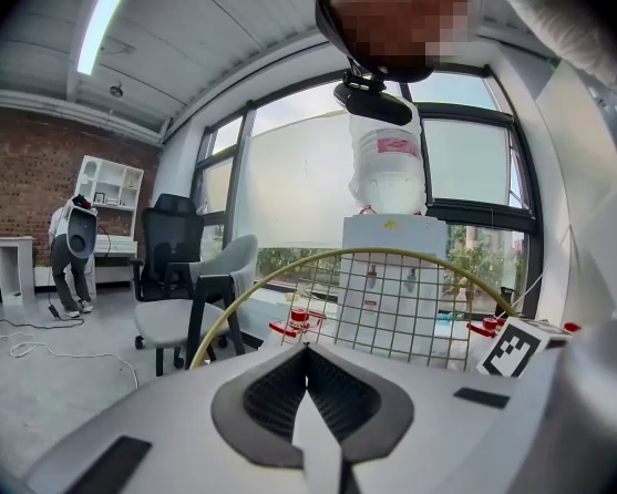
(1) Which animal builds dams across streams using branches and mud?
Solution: Beavers build dams across streams with branches and mud.
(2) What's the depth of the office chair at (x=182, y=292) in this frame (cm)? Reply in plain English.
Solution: It's roughly 84.7 centimeters from the lens.
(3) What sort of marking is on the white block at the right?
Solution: A black-and-white blocky square pattern
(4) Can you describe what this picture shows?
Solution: A gripper points toward a wire mesh with a curved rim in front of a white water dispenser by big windows, with chairs and a person standing off to the left.
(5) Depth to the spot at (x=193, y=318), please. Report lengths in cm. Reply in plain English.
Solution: Estimated at 40.0 centimeters.
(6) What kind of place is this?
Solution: It looks like an office or workroom with large windows and a bare grey floor.
